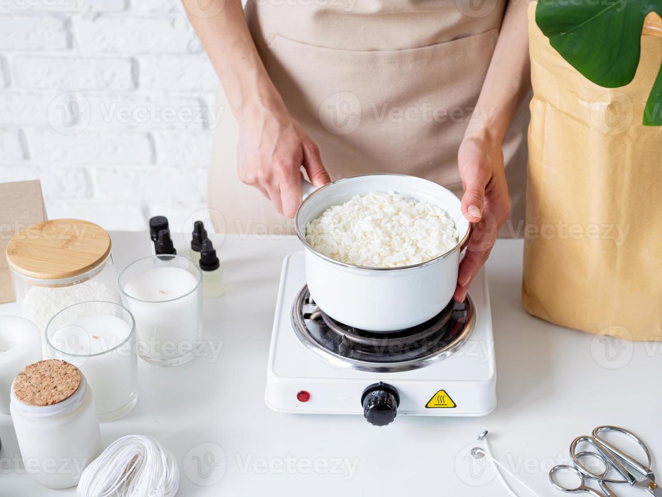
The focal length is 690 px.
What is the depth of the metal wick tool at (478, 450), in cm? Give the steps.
Edges: (483, 431), (480, 459)
Actual size parallel to the image plane ≈ 3.7 cm
Size in pixels = √((483 − 480)² + (459 − 431)²) = 28 px
Depth = focal length × actual size ÷ size in pixels = 690 × 3.7 ÷ 28 = 91.2 cm
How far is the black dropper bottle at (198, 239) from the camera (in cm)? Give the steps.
Edges: (201, 221), (196, 263)
Actual size parallel to the image plane ≈ 7.3 cm
Size in pixels = √((201 − 196)² + (263 − 221)²) = 42 px
Depth = focal length × actual size ÷ size in pixels = 690 × 7.3 ÷ 42 = 119.9 cm
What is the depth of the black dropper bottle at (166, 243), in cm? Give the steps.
Edges: (165, 229), (165, 255)
Actual size parallel to the image plane ≈ 4.3 cm
Size in pixels = 255 − 229 = 26 px
Depth = focal length × actual size ÷ size in pixels = 690 × 4.3 ÷ 26 = 114.1 cm
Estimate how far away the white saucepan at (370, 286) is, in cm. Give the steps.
Edges: (295, 230), (469, 230)
Actual size parallel to the image plane ≈ 22.6 cm
Size in pixels = 469 − 295 = 174 px
Depth = focal length × actual size ÷ size in pixels = 690 × 22.6 ÷ 174 = 89.6 cm
